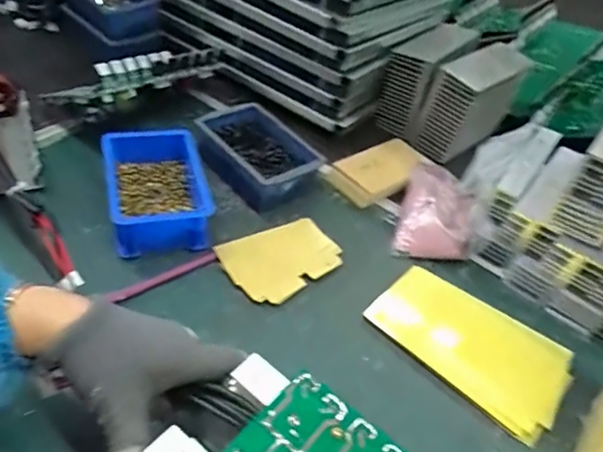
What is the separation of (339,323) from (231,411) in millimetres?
167

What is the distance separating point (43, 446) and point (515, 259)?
485 millimetres

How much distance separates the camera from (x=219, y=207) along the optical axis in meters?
0.58

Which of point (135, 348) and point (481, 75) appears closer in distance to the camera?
point (135, 348)

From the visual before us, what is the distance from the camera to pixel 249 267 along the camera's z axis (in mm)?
518

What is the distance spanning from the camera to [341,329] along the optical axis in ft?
1.61

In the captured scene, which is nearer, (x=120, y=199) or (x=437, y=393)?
(x=437, y=393)

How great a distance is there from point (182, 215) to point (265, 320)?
0.429ft

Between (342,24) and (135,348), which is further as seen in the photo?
(342,24)

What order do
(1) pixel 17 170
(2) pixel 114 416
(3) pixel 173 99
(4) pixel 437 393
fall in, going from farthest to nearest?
(3) pixel 173 99
(1) pixel 17 170
(4) pixel 437 393
(2) pixel 114 416

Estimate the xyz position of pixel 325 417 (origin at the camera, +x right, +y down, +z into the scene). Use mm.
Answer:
(16, 124, 335)

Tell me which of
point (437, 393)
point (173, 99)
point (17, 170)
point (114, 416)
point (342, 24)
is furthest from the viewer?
point (173, 99)

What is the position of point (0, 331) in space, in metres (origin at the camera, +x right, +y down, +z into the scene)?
(-0.186, 0.066, 0.305)

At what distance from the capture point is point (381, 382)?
0.47 metres

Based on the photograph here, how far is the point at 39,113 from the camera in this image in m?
0.64

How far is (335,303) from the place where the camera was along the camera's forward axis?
20.01 inches

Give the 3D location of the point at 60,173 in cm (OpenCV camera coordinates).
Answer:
(-29.5, -6.5, 60.8)

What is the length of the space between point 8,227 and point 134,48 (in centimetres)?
38.3

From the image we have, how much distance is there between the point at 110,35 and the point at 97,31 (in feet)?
0.08

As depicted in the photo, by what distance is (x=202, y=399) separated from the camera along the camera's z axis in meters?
0.35

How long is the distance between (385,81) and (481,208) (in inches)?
10.49

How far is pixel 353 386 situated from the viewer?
1.528 feet

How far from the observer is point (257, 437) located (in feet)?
1.03
